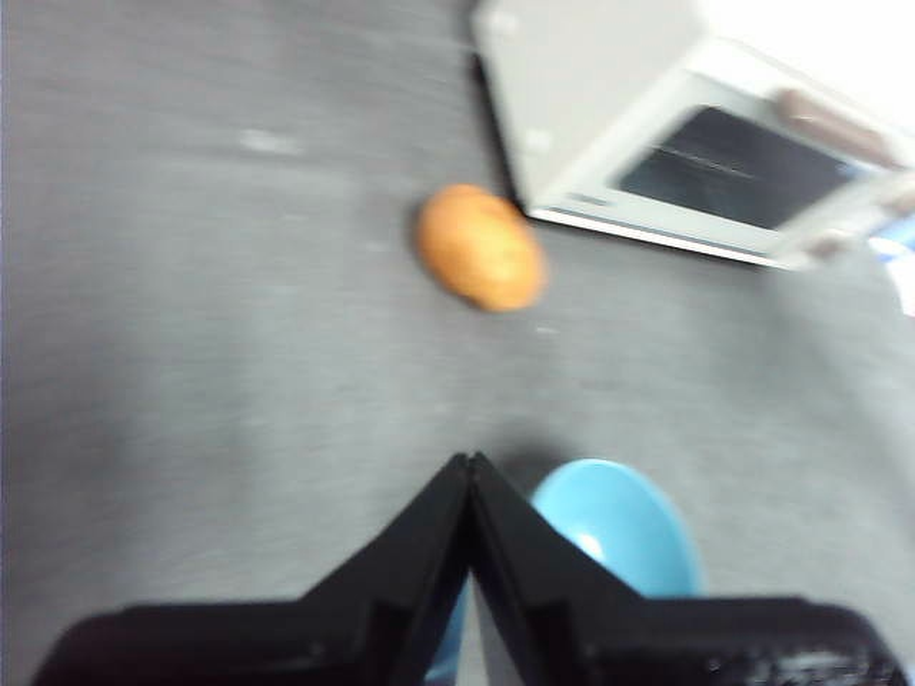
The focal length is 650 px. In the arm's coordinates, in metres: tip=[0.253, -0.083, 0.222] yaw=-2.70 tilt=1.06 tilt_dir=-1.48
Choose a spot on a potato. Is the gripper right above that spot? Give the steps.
Potato: at (481, 246)
Where the gripper would land: (210, 665)
Error right in the image ≈ 0.103 m
Error up in the image ≈ 0.241 m
Image right, in the arm's axes = (cos(yaw), sin(yaw)) = (cos(-2.70), sin(-2.70)) = (-0.904, -0.427)
Image up, in the arm's axes = (-sin(yaw), cos(yaw)) = (0.427, -0.904)
Move = error right · image right + error up · image up = 0.103 · (-0.904, -0.427) + 0.241 · (0.427, -0.904) = (0.010, -0.262) m
New position = tip + move = (0.253, -0.083) + (0.010, -0.262) = (0.263, -0.345) m
Distance to move = √(0.010² + (-0.262)²) = 0.262 m
Lined up (within 0.02 m)? 0.262 ≥ 0.02, so no
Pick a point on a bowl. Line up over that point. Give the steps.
Bowl: at (622, 525)
Where the gripper would land: (210, 665)
Error right in the image ≈ 0.218 m
Error up in the image ≈ 0.088 m
Image right, in the arm's axes = (cos(yaw), sin(yaw)) = (cos(-2.70), sin(-2.70)) = (-0.904, -0.427)
Image up, in the arm's axes = (-sin(yaw), cos(yaw)) = (0.427, -0.904)
Move = error right · image right + error up · image up = 0.218 · (-0.904, -0.427) + 0.088 · (0.427, -0.904) = (-0.159, -0.173) m
New position = tip + move = (0.253, -0.083) + (-0.159, -0.173) = (0.094, -0.256) m
Distance to move = √((-0.159)² + (-0.173)²) = 0.235 m
Lined up already (within 0.02 m)? 0.235 ≥ 0.02, so no
